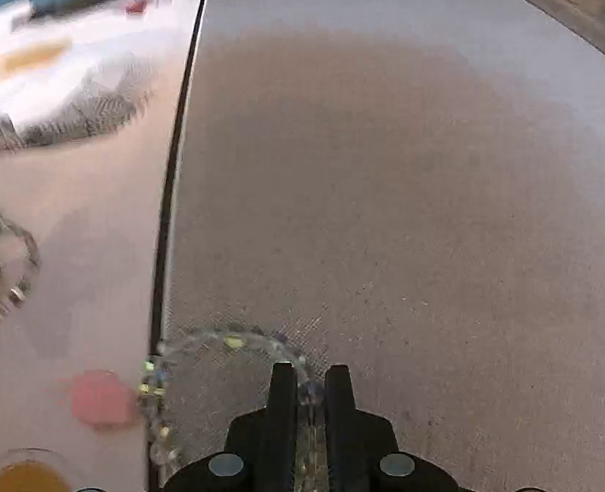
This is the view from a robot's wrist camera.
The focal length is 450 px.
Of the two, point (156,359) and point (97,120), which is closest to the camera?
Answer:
Point (156,359)
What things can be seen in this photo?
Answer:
There is a black gripper, a strand of clear shiny beads, a grey-brown textured surface with a dark edge, and a pale surface with pink and yellow patches.
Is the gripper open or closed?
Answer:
The gripper is nearly closed, with its fingers pinched around a strand of clear beads.
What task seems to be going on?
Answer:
Picking up or moving a beaded strand
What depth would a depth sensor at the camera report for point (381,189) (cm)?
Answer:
Approximately 19.3cm
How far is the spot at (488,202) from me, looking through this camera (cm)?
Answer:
Approximately 18.6cm
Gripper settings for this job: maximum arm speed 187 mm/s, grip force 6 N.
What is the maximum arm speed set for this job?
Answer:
The maximum arm speed is set to 187 mm/s.
